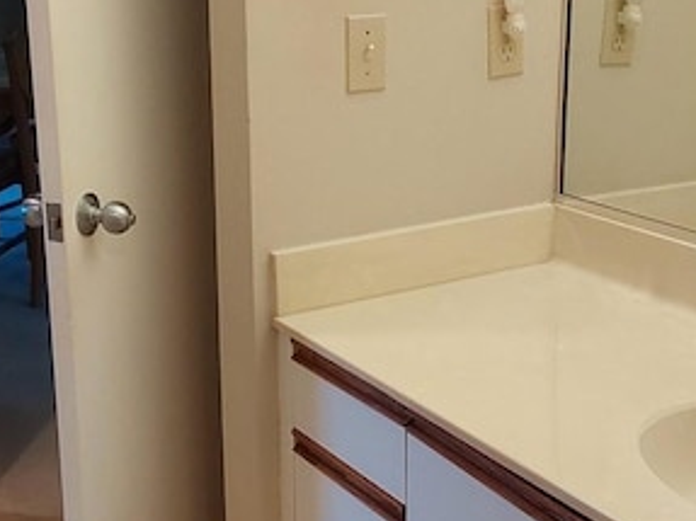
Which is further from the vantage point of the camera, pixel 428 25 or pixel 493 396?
pixel 428 25

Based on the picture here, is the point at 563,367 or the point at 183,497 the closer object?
the point at 563,367

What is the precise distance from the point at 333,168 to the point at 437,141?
19 cm

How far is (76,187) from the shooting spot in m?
1.59

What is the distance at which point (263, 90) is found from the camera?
160 centimetres

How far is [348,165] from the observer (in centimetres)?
171

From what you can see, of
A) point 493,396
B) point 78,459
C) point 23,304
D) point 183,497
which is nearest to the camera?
point 493,396

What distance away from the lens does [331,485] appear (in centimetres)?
164

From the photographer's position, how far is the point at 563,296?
175cm

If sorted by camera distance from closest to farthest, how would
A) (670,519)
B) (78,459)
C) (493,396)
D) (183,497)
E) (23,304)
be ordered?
(670,519), (493,396), (78,459), (183,497), (23,304)

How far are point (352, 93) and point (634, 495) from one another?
2.51 feet

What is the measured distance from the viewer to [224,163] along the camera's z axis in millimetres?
1674

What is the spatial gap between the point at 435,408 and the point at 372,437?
17cm

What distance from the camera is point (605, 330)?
5.26 feet

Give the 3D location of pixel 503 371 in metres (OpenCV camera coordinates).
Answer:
(0.19, 0.14, 1.46)

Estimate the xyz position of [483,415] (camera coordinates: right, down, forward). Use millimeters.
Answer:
(153, 175, 1325)

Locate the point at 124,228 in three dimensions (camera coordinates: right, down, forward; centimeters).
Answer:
(-31, -4, 165)

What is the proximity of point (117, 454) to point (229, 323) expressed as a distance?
0.26 m

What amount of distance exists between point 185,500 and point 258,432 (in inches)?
12.5

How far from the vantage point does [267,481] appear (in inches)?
70.6

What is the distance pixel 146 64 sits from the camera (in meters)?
1.74

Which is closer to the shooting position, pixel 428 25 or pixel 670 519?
pixel 670 519

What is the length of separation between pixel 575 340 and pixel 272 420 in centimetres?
48
